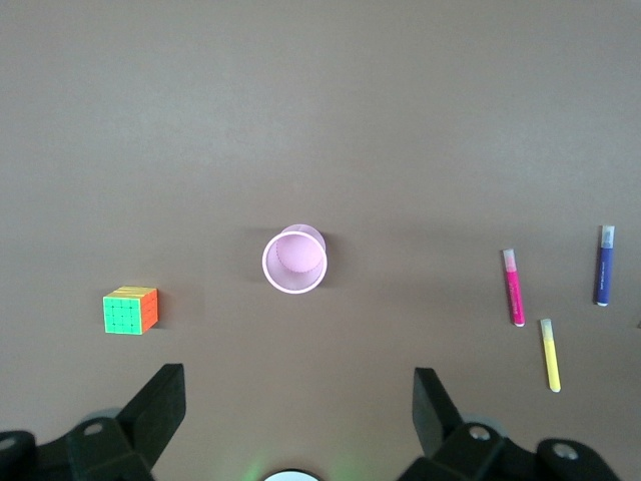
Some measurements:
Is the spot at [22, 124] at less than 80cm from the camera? Yes
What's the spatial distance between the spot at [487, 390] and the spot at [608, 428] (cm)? Around 22.6cm, point to point.
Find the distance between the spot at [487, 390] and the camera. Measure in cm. Maybe 67.0cm.
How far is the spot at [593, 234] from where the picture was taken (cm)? The spot at [593, 234] sits about 61.5cm away.
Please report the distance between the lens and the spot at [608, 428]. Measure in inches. Close to 26.6in.
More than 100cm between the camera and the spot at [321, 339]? No
